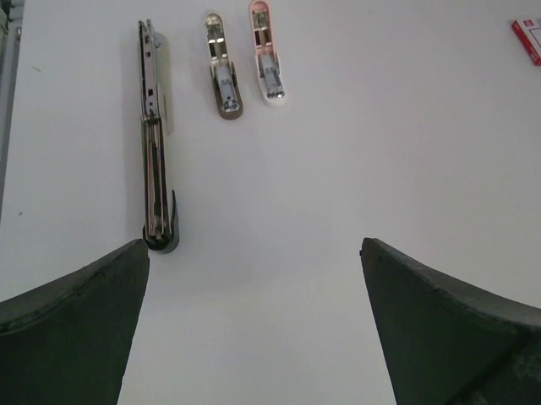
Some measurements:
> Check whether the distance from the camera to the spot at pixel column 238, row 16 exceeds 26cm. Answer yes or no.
yes
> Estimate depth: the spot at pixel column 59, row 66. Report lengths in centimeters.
I'd estimate 43.0cm.
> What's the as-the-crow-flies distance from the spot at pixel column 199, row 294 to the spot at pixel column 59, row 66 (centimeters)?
~33.3cm
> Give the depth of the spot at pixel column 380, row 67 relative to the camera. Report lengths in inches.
Approximately 16.9in.
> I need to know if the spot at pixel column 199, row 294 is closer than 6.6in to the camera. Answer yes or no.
no
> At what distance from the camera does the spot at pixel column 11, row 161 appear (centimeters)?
About 37.2cm from the camera.
